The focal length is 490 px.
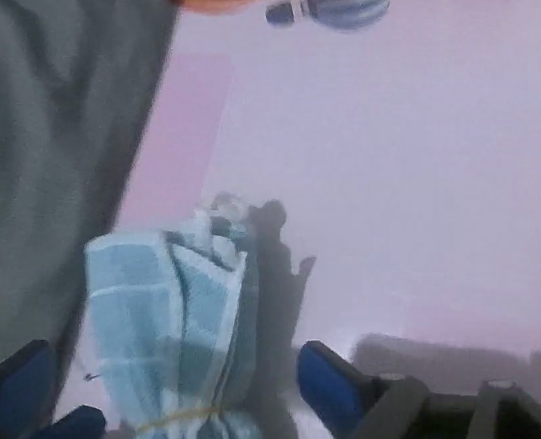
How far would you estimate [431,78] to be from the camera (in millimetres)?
201

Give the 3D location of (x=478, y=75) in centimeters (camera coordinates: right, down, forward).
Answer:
(9.1, -6.0, 19.3)

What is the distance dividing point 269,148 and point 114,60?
0.302ft

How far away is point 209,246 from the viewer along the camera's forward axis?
165mm

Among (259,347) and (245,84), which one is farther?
(245,84)

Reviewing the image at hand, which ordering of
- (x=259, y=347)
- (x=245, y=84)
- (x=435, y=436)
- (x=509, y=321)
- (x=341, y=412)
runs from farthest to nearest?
(x=245, y=84) > (x=259, y=347) > (x=509, y=321) > (x=341, y=412) > (x=435, y=436)

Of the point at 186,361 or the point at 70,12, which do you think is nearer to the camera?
the point at 186,361

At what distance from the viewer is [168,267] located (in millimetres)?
165

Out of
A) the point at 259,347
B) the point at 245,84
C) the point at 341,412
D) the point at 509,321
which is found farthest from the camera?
the point at 245,84

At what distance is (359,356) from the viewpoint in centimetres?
18.6

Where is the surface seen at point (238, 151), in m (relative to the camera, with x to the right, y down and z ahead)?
(-0.014, -0.031, 0.226)

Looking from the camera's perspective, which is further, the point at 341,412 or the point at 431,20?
the point at 431,20

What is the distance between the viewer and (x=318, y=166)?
8.33 inches

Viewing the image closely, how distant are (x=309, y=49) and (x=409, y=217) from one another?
0.094m

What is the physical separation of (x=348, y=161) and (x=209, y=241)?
0.075 meters

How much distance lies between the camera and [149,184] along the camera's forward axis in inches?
9.28

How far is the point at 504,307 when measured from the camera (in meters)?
0.169

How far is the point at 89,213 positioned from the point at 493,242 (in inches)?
7.08

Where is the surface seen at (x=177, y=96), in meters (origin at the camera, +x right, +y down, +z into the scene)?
(-0.046, -0.062, 0.242)

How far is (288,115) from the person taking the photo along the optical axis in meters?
0.223

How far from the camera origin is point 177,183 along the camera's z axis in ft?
0.759

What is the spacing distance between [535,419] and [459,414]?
0.015m

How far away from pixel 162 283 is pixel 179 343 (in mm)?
23
